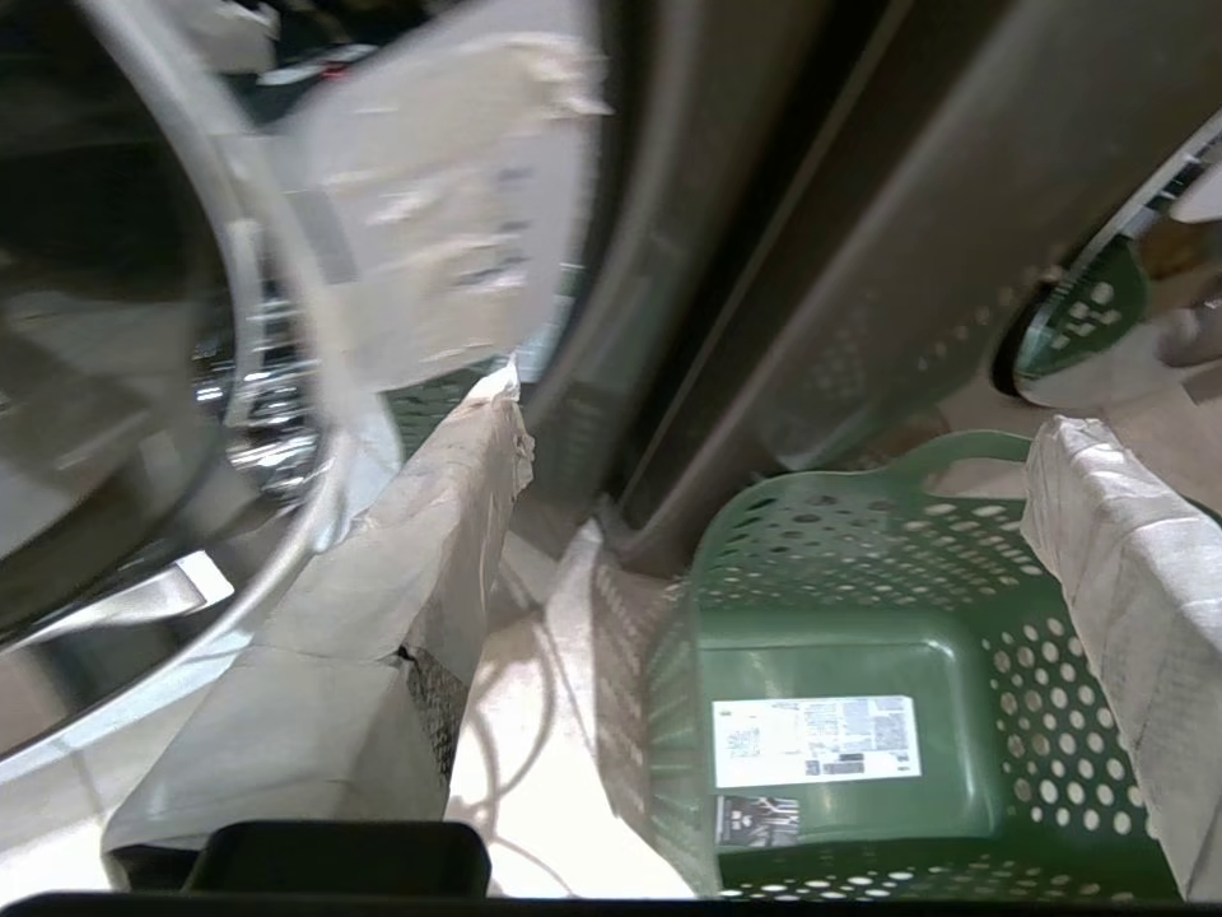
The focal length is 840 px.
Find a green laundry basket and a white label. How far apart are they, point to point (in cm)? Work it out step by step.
Green laundry basket: at (871, 590), depth ≈ 70.8 cm
White label: at (820, 740), depth ≈ 74.1 cm
Difference across the image ≈ 14.4 cm
Depth difference = 74.1 - 70.8 = 3.3 cm
Straight-line distance = sqrt(difference across the image^2 + depth difference^2) = sqrt(14.4^2 + 3.3^2) = 14.8 cm
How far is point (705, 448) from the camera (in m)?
0.45
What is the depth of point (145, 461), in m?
0.21
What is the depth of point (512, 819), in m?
0.66
